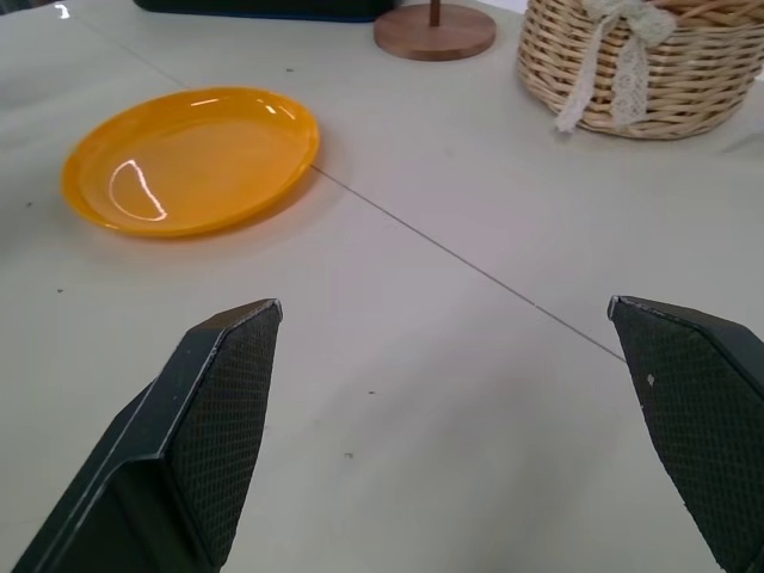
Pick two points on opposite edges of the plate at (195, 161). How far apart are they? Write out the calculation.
Physical size ≈ 19.2 cm
Opposite edges: (62, 180), (318, 144)
Size in pixels = √((318 - 62)² + (180 - 144)²) = 259 px
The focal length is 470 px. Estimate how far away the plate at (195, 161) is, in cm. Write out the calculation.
Depth = focal length · physical size / size in pixels = 470 · 19.2 / 259 = 34.8 cm
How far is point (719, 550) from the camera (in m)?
0.070
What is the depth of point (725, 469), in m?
0.068
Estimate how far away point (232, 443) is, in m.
0.074
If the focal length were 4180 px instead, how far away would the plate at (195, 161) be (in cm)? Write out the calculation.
Depth = focal length · physical size / size in pixels = 4180 · 19.2 / 259 = 309.9 cm
